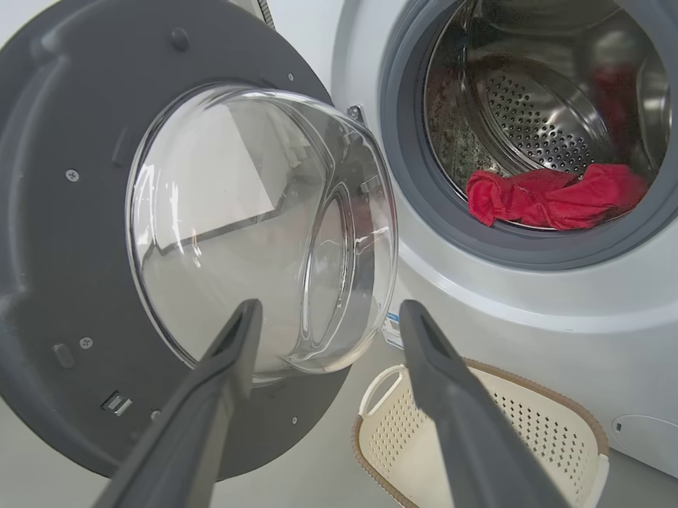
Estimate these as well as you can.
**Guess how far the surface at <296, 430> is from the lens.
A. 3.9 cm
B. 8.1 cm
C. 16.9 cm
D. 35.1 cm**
D.

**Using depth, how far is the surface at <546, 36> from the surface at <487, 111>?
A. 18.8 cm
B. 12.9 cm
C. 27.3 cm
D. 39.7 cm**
B.

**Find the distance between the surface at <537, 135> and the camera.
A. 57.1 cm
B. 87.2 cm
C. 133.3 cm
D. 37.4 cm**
A.

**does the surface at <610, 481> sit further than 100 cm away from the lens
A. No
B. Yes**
A.

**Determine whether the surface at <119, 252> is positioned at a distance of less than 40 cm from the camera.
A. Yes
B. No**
A.

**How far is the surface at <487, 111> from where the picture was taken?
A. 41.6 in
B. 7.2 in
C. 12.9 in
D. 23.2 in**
D.

